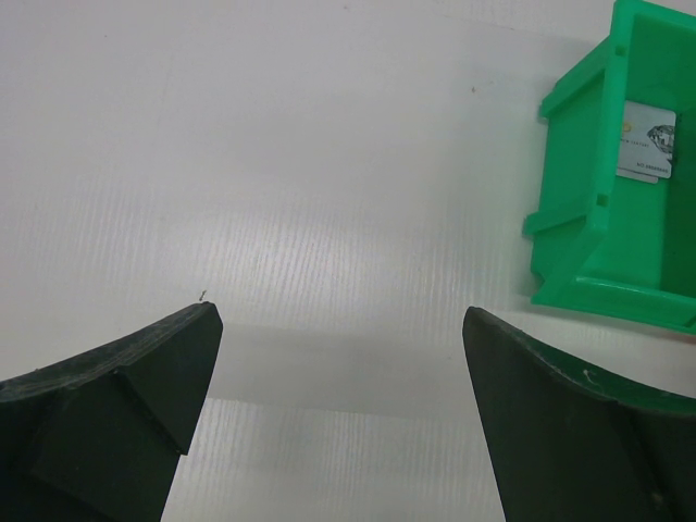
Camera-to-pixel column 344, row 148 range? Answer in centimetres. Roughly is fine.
~30 cm
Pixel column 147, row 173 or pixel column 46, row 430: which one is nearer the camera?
pixel column 46, row 430
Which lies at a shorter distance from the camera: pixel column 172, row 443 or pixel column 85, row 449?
pixel column 85, row 449
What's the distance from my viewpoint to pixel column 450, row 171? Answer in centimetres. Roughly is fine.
~31 cm
